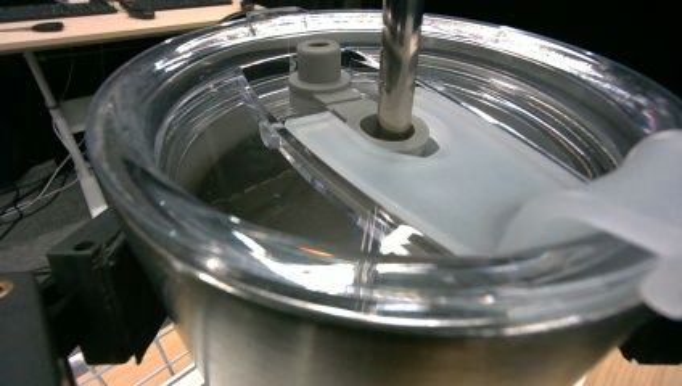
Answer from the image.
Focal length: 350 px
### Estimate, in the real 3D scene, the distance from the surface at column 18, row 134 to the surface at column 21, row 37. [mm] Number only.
834

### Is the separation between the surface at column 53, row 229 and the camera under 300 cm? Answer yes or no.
yes

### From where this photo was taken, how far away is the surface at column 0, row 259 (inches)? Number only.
52.4

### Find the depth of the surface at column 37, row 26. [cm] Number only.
115.1

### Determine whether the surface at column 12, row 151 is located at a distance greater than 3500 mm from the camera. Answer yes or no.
no

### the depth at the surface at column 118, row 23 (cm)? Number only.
126.5

